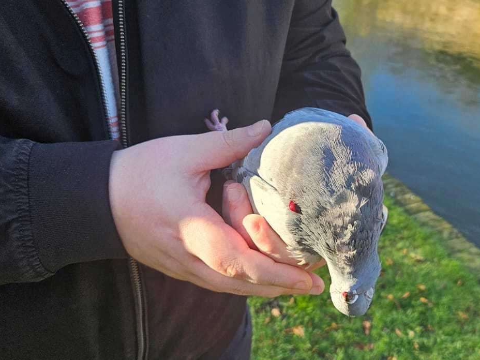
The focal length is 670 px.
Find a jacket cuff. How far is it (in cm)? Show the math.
Pixel: (73, 203)
Endpoints: (68, 143), (76, 260)
Size in the image = √((76 − 68)² + (260 − 143)²) = 117 px
Physical size ≈ 10.0 cm
Depth = focal length × physical size / size in the image = 670 × 10.0 / 117 = 57.3 cm
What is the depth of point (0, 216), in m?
0.551
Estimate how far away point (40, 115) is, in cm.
58.5
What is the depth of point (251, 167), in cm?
68.1
